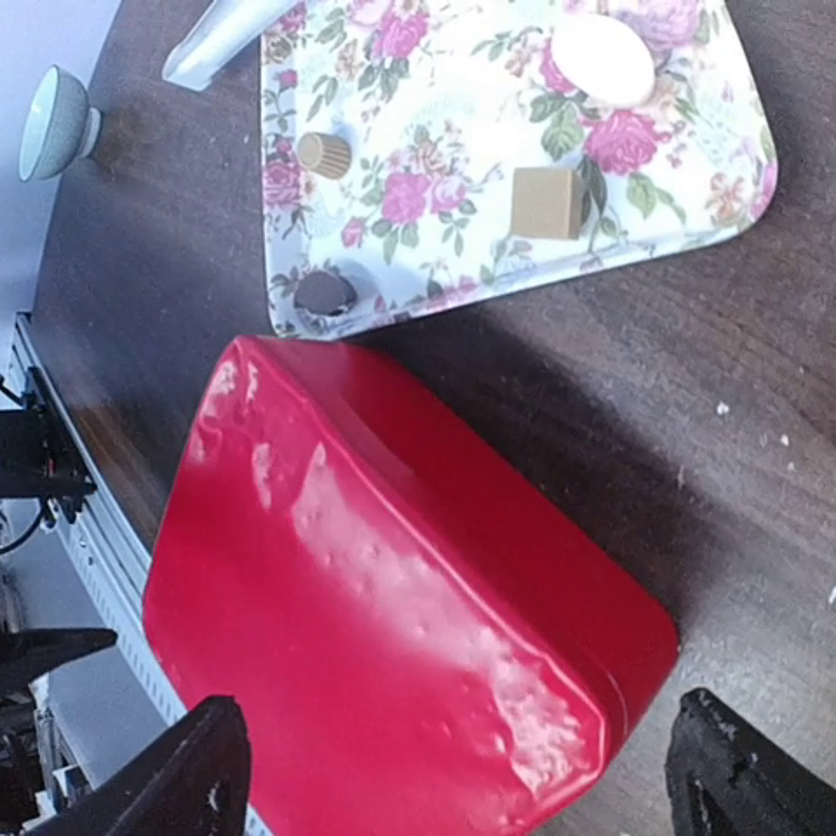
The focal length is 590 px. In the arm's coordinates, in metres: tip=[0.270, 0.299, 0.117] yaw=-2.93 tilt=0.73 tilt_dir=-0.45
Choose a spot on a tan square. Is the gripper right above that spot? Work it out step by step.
Tan square: at (546, 192)
Where the gripper would land: (590, 631)
Offset right in the image ≈ -0.023 m
Offset up in the image ≈ 0.125 m
Image right, in the arm's axes = (cos(yaw), sin(yaw)) = (cos(-2.93), sin(-2.93)) = (-0.978, -0.210)
Image up, in the arm's axes = (-sin(yaw), cos(yaw)) = (0.210, -0.978)
Move = offset right * image right + offset up * image up = -0.023 * (-0.978, -0.210) + 0.125 * (0.210, -0.978) = (0.049, -0.117) m
New position = tip + move = (0.270, 0.299) + (0.049, -0.117) = (0.319, 0.182) m
Distance to move = sqrt(0.049^2 + (-0.117)^2) = 0.127 m
Lined up (within 0.02 m)? 0.127 >= 0.02, so no
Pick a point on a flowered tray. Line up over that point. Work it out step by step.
Flowered tray: at (448, 96)
Where the gripper would land: (590, 631)
Offset right in the image ≈ -0.068 m
Offset up in the image ≈ 0.182 m
Image right, in the arm's axes = (cos(yaw), sin(yaw)) = (cos(-2.93), sin(-2.93)) = (-0.978, -0.210)
Image up, in the arm's axes = (-sin(yaw), cos(yaw)) = (0.210, -0.978)
Move = offset right * image right + offset up * image up = -0.068 * (-0.978, -0.210) + 0.182 * (0.210, -0.978) = (0.105, -0.164) m
New position = tip + move = (0.270, 0.299) + (0.105, -0.164) = (0.375, 0.135) m
Distance to move = sqrt(0.105^2 + (-0.164)^2) = 0.195 m
Lined up already (within 0.02 m)? 0.195 >= 0.02, so no
